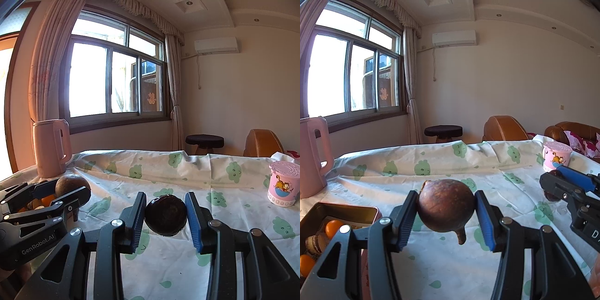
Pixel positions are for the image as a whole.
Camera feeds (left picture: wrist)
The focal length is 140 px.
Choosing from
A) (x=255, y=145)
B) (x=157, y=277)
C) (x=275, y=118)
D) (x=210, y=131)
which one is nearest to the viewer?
(x=157, y=277)

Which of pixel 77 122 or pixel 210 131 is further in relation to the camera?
pixel 210 131

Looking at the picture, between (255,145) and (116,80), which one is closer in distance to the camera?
(255,145)

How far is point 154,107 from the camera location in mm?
2284

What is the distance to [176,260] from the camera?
145 millimetres

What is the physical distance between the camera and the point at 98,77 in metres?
1.399

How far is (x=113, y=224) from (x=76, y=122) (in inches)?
55.18

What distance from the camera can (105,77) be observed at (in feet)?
4.810

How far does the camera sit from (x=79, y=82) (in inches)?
48.28

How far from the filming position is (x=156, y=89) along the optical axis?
89.57 inches

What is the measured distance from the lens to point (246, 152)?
5.269ft

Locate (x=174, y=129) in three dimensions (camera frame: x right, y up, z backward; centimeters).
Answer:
(41.1, 35.1, -238.0)

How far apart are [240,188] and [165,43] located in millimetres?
2674

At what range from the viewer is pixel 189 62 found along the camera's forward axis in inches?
88.56

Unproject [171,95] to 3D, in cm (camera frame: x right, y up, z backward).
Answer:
(34.6, 92.3, -224.6)

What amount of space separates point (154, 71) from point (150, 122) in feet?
3.138

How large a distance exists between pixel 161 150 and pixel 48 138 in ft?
6.389
